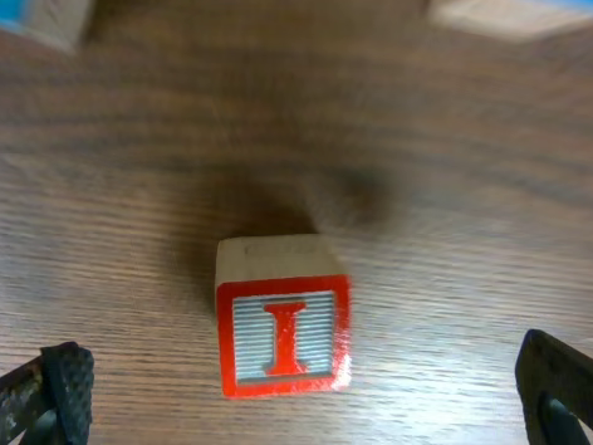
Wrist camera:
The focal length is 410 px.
The block located at x=282, y=274 less wide than 5.3 centimeters? Answer: Yes
how far away is the block located at x=282, y=274 from the camera in this shot
I need it in cm. Leave out the unit. Answer: 9.1
